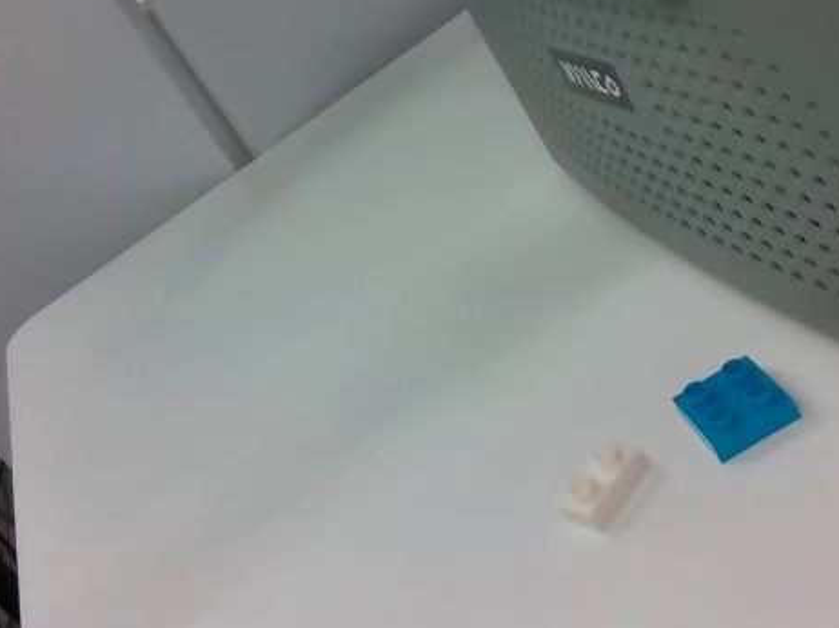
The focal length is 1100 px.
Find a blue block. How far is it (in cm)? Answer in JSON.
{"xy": [736, 405], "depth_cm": 38.3}
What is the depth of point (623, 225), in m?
0.514
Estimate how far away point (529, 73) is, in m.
0.493
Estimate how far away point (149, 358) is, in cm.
66.3
